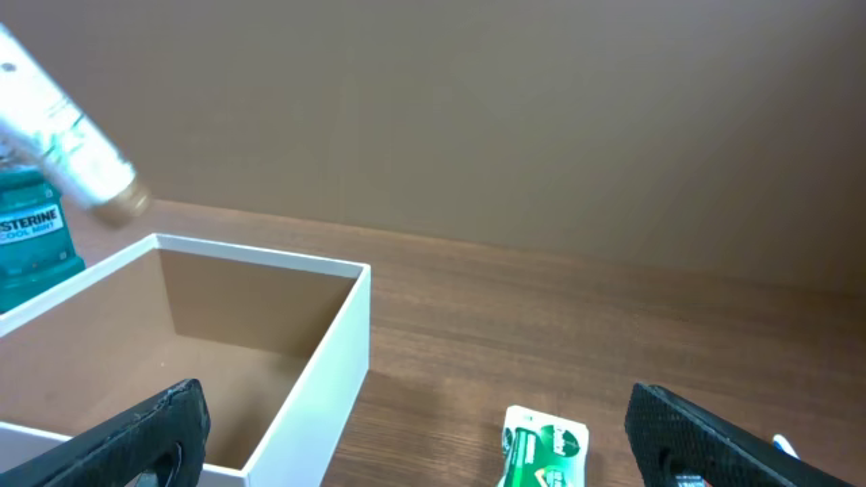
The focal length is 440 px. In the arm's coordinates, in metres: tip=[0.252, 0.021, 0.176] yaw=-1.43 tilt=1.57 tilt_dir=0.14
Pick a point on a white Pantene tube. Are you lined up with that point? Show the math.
White Pantene tube: pixel (52, 140)
Spot straight below the gripper: below the picture
Gap right in the picture ≈ -0.272 m
Gap up in the picture ≈ 0.239 m
Picture right, in the arm's axes = (cos(yaw), sin(yaw)) = (cos(-1.43), sin(-1.43)) = (0.140, -0.990)
Picture up, in the arm's axes = (-sin(yaw), cos(yaw)) = (0.990, 0.140)
Move = gap right · picture right + gap up · picture up = -0.272 · (0.140, -0.990) + 0.239 · (0.990, 0.140) = (0.199, 0.303) m
New position = tip + move = (0.252, 0.021) + (0.199, 0.303) = (0.451, 0.324) m
Distance to move = √(0.199² + 0.303²) = 0.363 m
Lined up (within 0.02 m)? 0.363 ≥ 0.02, so no
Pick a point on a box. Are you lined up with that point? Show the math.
Box: pixel (238, 317)
Spot straight below the gripper: below the picture
Gap right in the picture ≈ -0.154 m
Gap up in the picture ≈ 0.243 m
Picture right, in the arm's axes = (cos(yaw), sin(yaw)) = (cos(-1.43), sin(-1.43)) = (0.140, -0.990)
Picture up, in the arm's axes = (-sin(yaw), cos(yaw)) = (0.990, 0.140)
Move = gap right · picture right + gap up · picture up = -0.154 · (0.140, -0.990) + 0.243 · (0.990, 0.140) = (0.219, 0.186) m
New position = tip + move = (0.252, 0.021) + (0.219, 0.186) = (0.471, 0.207) m
Distance to move = √(0.219² + 0.186²) = 0.287 m
Lined up (within 0.02 m)? 0.287 ≥ 0.02, so no
